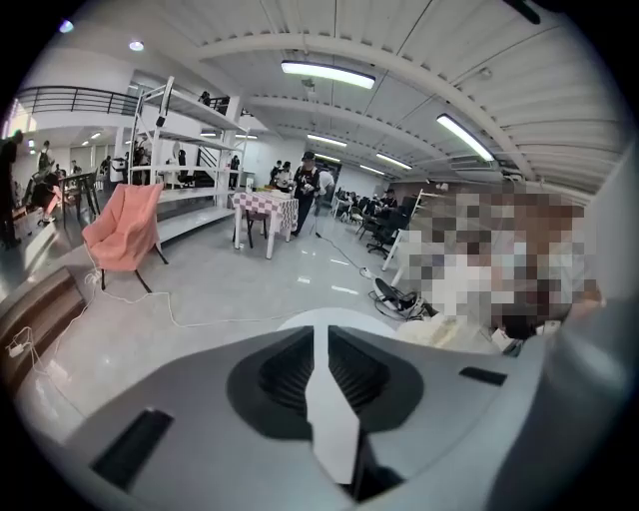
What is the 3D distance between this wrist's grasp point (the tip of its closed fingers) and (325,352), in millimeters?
310

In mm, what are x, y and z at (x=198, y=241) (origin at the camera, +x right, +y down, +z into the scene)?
(-1735, -188, 1804)

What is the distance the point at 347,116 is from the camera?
2.489m

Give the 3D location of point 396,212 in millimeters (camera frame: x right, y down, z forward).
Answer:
(1459, -794, 2587)

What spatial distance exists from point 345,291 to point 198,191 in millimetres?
2668

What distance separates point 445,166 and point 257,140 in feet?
20.148

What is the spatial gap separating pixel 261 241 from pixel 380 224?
235.6 cm

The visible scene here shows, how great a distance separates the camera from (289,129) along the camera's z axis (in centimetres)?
390.5

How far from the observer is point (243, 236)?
7.614 feet

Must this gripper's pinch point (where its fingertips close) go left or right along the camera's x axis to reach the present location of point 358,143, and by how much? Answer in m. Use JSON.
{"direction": "right", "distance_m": 1.284}

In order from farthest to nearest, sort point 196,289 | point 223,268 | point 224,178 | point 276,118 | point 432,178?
point 432,178 → point 276,118 → point 224,178 → point 223,268 → point 196,289

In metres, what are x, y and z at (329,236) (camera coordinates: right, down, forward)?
(0.248, -0.424, 3.470)

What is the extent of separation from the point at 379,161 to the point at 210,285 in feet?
18.896

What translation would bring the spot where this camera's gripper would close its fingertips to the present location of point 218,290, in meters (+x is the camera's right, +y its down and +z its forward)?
(-0.933, 0.284, 1.092)

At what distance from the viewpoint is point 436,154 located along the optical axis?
2.634 metres

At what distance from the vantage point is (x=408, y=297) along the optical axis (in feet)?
5.605

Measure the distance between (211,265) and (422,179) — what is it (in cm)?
612.3

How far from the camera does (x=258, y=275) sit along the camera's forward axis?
1.570m

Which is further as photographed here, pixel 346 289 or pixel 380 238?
pixel 380 238

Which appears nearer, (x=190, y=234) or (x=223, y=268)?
(x=223, y=268)

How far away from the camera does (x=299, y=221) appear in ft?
8.925

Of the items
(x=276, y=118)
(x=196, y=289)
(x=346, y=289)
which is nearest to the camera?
(x=196, y=289)

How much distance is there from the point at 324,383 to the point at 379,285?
159.1cm

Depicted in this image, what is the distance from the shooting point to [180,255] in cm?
140.9

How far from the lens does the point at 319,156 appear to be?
4.729 m

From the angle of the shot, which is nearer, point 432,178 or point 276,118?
point 276,118

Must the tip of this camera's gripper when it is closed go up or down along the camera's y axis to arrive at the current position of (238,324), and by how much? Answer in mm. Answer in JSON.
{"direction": "down", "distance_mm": 481}
